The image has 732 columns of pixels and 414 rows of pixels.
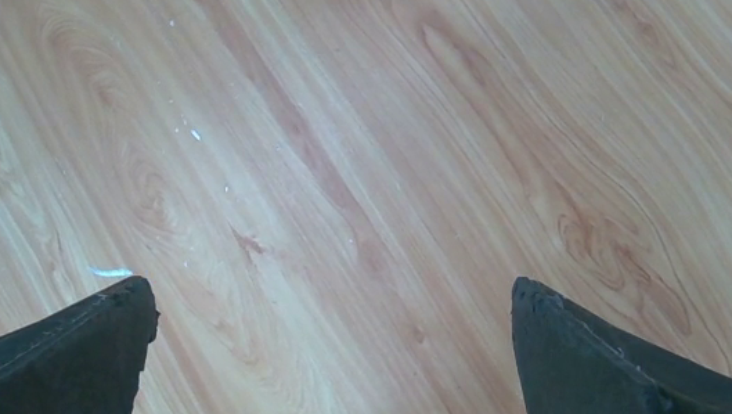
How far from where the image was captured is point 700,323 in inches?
11.44

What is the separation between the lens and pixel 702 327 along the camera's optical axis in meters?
0.290

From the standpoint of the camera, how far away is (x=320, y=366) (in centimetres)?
34.0

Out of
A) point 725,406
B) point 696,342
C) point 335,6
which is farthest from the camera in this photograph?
point 335,6

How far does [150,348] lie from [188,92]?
0.162 metres

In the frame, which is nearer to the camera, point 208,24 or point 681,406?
point 681,406

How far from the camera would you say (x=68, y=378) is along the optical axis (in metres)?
0.102

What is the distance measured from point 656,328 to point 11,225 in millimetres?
401

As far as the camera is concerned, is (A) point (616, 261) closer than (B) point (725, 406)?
No

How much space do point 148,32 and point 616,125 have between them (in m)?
0.276

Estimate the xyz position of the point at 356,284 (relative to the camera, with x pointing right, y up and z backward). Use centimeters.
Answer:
(-0.6, -4.4, -33.4)

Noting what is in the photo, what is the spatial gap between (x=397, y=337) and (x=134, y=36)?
244 millimetres

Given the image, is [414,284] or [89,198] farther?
[89,198]

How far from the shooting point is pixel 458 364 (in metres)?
0.320

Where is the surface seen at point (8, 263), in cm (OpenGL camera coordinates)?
(-24.4, -3.9, -39.6)

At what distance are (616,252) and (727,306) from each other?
56 mm

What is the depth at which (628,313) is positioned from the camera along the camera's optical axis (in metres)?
0.299

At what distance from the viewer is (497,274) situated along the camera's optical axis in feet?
1.032

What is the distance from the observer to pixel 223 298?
355mm

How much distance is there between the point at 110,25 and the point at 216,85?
0.281 ft

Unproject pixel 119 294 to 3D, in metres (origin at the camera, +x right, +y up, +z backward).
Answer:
(-0.054, -0.019, -0.127)

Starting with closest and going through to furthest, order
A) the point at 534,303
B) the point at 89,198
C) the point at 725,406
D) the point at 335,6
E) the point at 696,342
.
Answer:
the point at 725,406
the point at 534,303
the point at 696,342
the point at 335,6
the point at 89,198

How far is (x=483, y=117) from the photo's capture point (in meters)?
0.316
